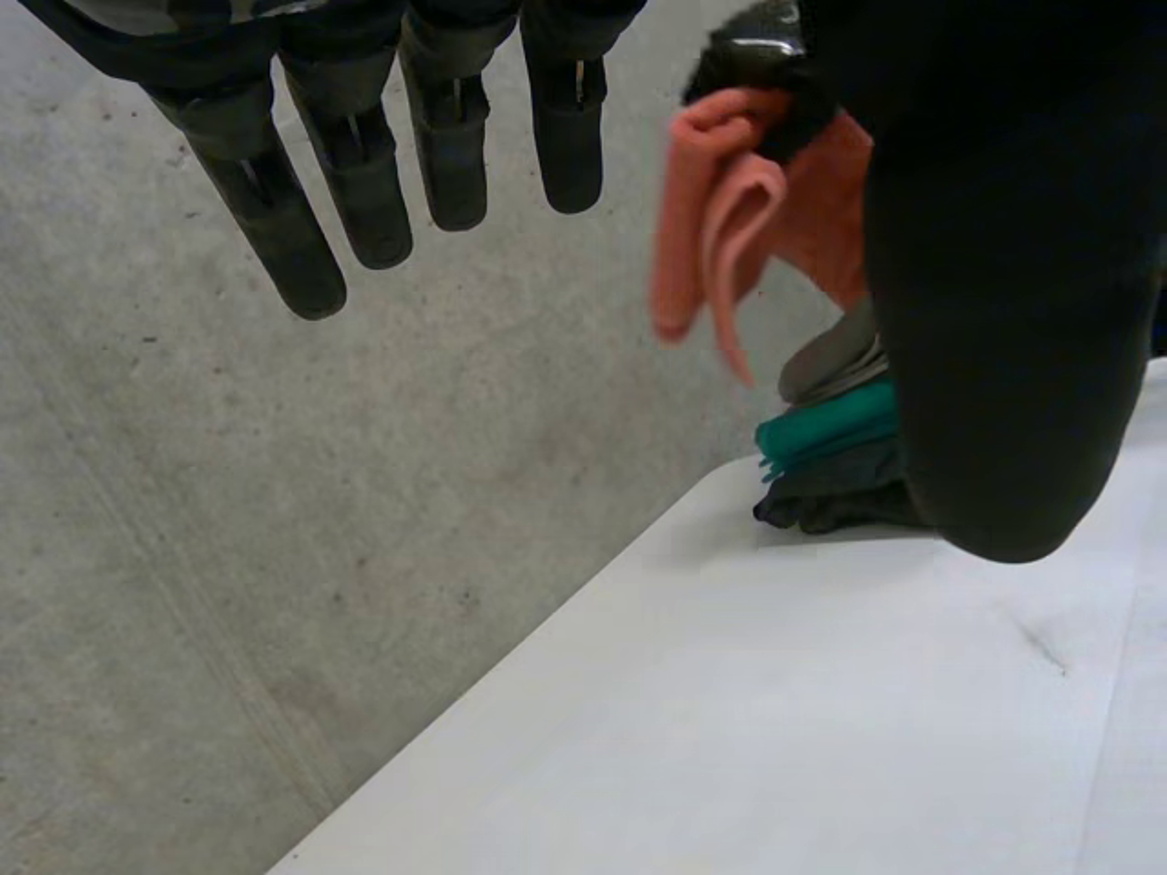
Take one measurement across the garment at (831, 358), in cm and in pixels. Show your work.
Actual span ≈ 5.4 cm
Edges: (820, 336), (847, 390)
Span in the image = sqrt((847 - 820)^2 + (390 - 336)^2) = 60 px
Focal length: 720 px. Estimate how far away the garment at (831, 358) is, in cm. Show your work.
Depth = focal length * actual span / span in the image = 720 * 5.4 / 60 = 64.8 cm
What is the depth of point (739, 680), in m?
0.49
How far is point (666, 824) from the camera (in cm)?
39.5
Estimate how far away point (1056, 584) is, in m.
0.42
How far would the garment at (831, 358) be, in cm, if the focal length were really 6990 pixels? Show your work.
Depth = focal length * actual span / span in the image = 6990 * 5.4 / 60 = 629.1 cm
